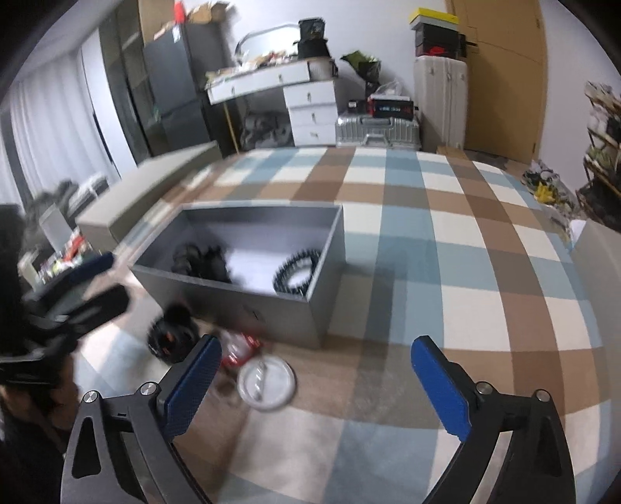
Q1. Along the optical axis, what's the offset from the point at (328,378) to the point at (407,223)?
[A] 10.8 centimeters
[B] 5.0 centimeters
A1. [A] 10.8 centimeters

Q2. The point at (373,139) from the point at (243,396), distance?
[A] 259.7 centimeters
[B] 134.1 centimeters
[C] 503.1 centimeters
A2. [B] 134.1 centimeters

Q3. Of the point at (243,396) and the point at (256,99), is the latter farther from the camera?
[A] Yes
[B] No
A3. [A] Yes

Q4. How far away does the point at (269,368) sit from the point where this was shot?
[A] 35.7 centimeters
[B] 16.3 centimeters
A4. [B] 16.3 centimeters

Q5. Estimate the distance between the camera and the point at (373,139).
[A] 66.6 centimeters
[B] 115.6 centimeters
A5. [B] 115.6 centimeters

Q6. Distance of the point at (226,432) from the lens?
[A] 20.2 centimeters
[B] 31.2 centimeters
[C] 13.1 centimeters
A6. [C] 13.1 centimeters

Q7. Please estimate how far the point at (256,99) lies from the point at (226,432).
[A] 61.4 centimeters
[B] 119.0 centimeters
[C] 31.7 centimeters
[D] 230.4 centimeters
A7. [D] 230.4 centimeters

